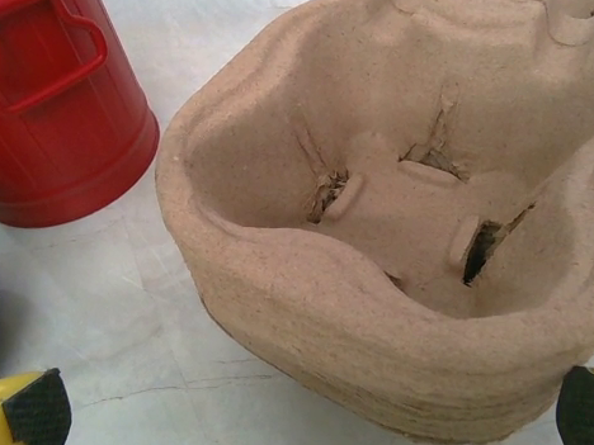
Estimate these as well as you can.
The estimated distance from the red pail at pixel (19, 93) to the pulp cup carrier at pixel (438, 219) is 144 mm.
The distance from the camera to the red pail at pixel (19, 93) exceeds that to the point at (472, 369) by 89 mm.
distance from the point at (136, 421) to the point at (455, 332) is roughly 125 mm
